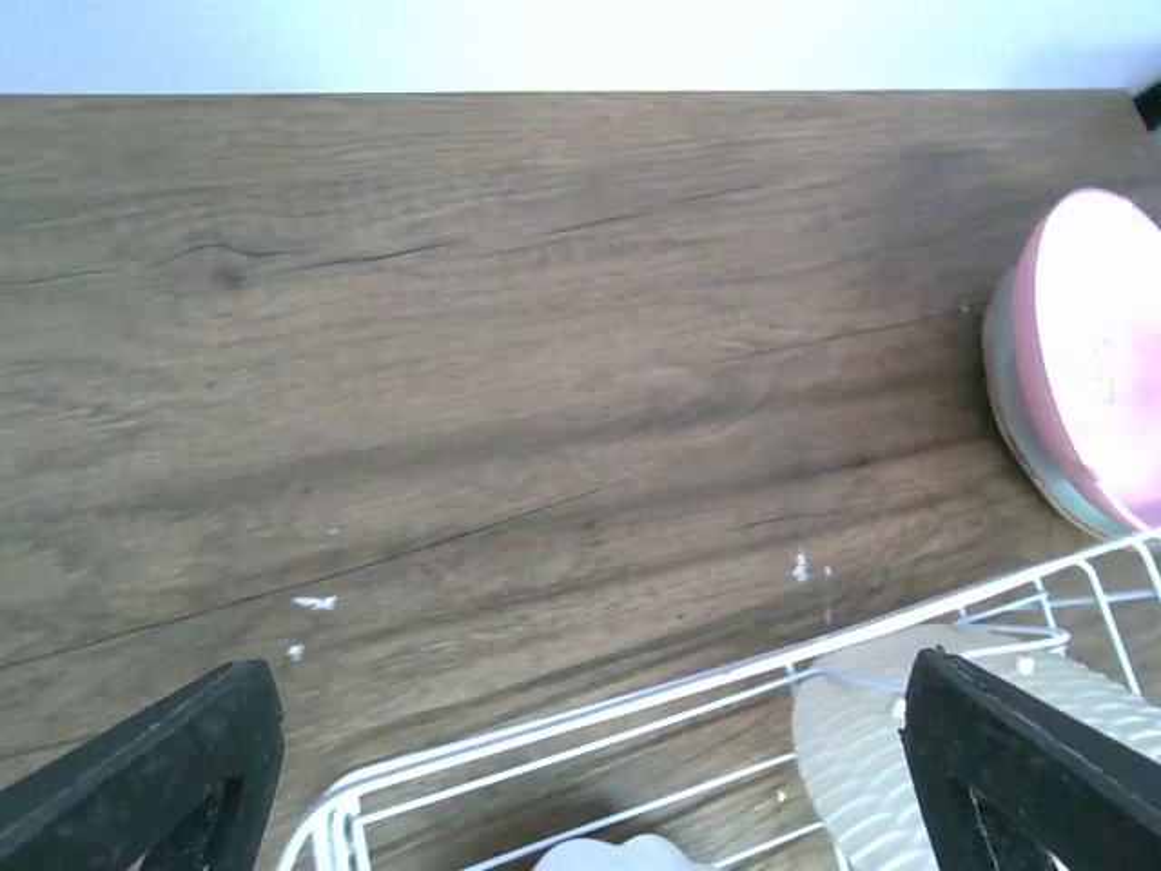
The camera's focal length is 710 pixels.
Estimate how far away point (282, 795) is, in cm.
26.0
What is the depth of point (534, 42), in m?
0.357
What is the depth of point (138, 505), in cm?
26.9
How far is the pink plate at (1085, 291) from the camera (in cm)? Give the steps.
True size ≈ 17.6 cm
Opposite edges: (1085, 189), (1085, 496)
Size in pixels = 496 - 189 = 307 px
Depth = focal length * true size / size in pixels = 710 * 17.6 / 307 = 40.7 cm
